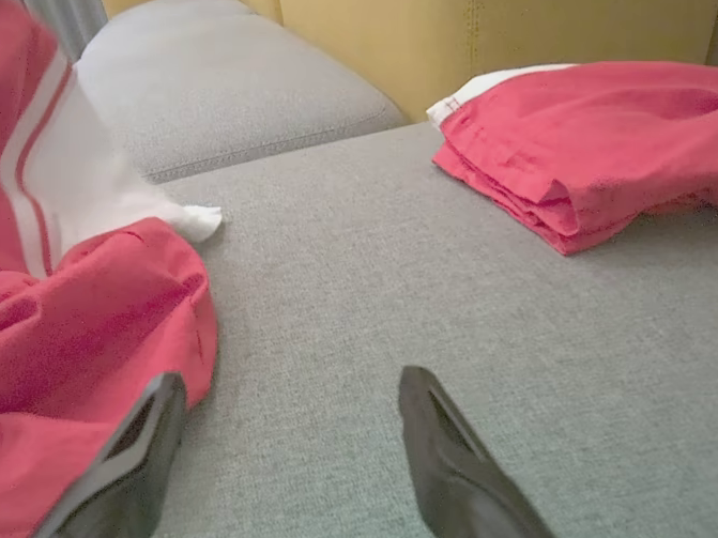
Q: Can you tell if the spot at pixel column 185, row 91 is closer to the camera than the spot at pixel column 578, row 349? Reply YES or NO.
A: NO
Q: Can you tell if the spot at pixel column 104, row 249 is closer to the camera than the spot at pixel column 219, row 323? Reply YES or NO.
A: YES
Q: Can you tell if the spot at pixel column 88, row 510 is closer to the camera than the spot at pixel column 636, row 297? Reply YES or NO.
A: YES
